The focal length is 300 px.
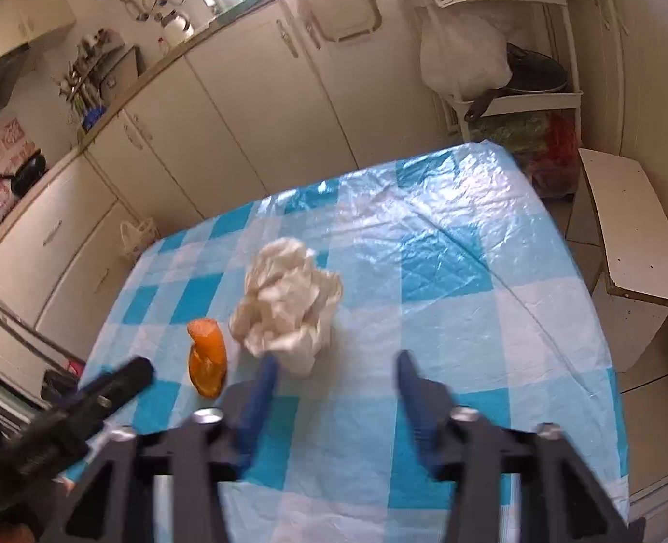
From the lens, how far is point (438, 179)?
0.245 meters

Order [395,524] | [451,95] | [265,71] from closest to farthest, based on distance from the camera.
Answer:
[395,524] < [451,95] < [265,71]

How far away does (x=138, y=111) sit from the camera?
880mm

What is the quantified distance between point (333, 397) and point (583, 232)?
0.498 meters

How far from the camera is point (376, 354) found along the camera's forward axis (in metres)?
0.165

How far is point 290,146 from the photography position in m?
1.012

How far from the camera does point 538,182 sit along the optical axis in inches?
27.19

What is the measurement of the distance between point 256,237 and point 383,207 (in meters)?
0.132

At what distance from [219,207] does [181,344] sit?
1.157 meters

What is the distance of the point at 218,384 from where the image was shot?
0.592 ft

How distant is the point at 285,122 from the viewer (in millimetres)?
938

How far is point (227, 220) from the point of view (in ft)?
1.153

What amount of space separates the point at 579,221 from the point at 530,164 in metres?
0.355

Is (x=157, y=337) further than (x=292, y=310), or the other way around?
(x=157, y=337)

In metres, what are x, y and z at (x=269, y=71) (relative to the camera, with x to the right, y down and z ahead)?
(-0.210, -0.654, 0.794)

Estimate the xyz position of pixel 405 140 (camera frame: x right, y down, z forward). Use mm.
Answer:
(242, -452, 930)

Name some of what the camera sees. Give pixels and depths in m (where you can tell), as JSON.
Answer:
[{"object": "wad", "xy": [288, 301], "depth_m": 0.164}, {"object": "white bench", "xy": [636, 252]}, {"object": "white bag", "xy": [467, 59], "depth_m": 0.488}, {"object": "peel", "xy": [206, 364], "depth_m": 0.177}]

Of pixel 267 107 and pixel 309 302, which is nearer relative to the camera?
pixel 309 302
